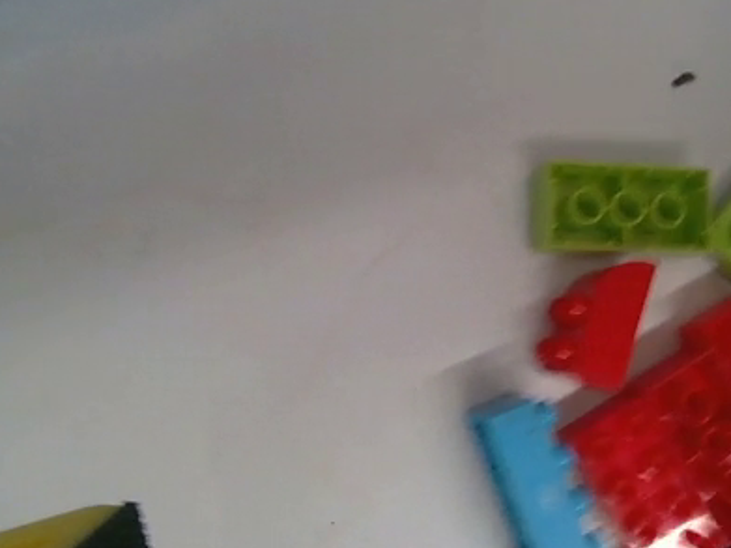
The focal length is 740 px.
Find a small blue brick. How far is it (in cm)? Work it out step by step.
Location: (546, 505)
Edges: (505, 506), (573, 479)
Span in pixels = √((573 − 505)² + (506 − 479)²) = 73 px
True span ≈ 2.4 cm
Distance = focal length × true span ÷ span in pixels = 740 × 2.4 ÷ 73 = 24.3 cm
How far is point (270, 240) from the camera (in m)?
0.266
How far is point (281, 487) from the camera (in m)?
0.257
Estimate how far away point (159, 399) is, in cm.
25.3
